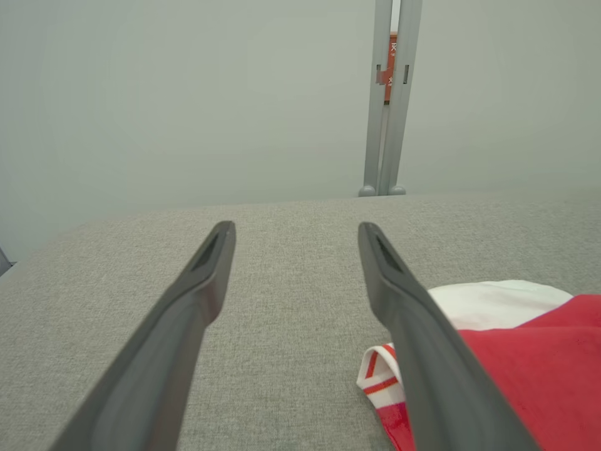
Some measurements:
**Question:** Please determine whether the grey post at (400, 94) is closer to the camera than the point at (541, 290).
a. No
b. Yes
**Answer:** a

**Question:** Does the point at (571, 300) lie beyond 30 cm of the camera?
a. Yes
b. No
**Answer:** b

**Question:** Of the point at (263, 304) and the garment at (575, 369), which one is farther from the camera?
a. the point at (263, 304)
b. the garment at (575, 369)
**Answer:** a

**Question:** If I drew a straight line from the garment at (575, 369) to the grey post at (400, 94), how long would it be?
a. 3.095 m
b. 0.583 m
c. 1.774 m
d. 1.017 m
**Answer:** b

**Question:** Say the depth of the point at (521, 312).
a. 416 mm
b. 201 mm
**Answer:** b

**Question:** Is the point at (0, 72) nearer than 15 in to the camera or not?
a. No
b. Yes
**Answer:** a

